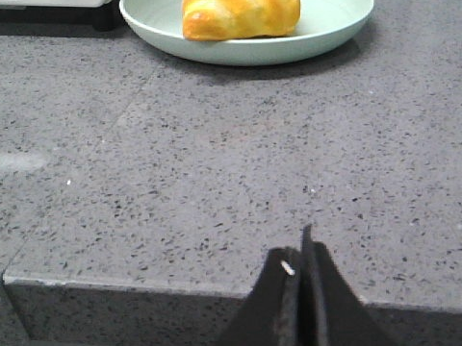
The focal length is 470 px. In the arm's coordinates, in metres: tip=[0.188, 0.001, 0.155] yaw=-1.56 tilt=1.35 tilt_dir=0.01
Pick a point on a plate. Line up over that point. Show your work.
Plate: pixel (336, 6)
Going straight down, the gripper lands: below the picture
Offset right in the picture ≈ 0.036 m
Offset up in the picture ≈ 0.331 m
Picture right, in the arm's axes = (cos(yaw), sin(yaw)) = (cos(-1.56), sin(-1.56)) = (0.011, -1.000)
Picture up, in the arm's axes = (-sin(yaw), cos(yaw)) = (1.000, 0.011)
Move = offset right × picture right + offset up × picture up = 0.036 × (0.011, -1.000) + 0.331 × (1.000, 0.011) = (0.331, -0.032) m
New position = tip + move = (0.188, 0.001) + (0.331, -0.032) = (0.519, -0.031) m
Length of the move = √(0.331² + (-0.032)²) = 0.333 m
Lined up before moving (within 0.02 m)? 0.333 ≥ 0.02, so no
